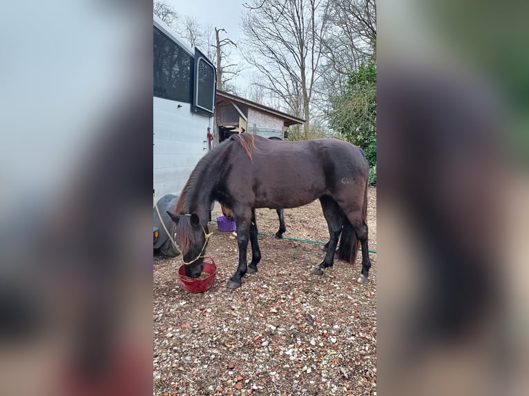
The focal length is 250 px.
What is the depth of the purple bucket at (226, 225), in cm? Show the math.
Edge pixels: (216, 224), (235, 224)
Physical span ≈ 33.4 cm
Span in the image = 235 − 216 = 19 px
Depth = focal length × physical span / span in the image = 250 × 33.4 / 19 = 439.5 cm
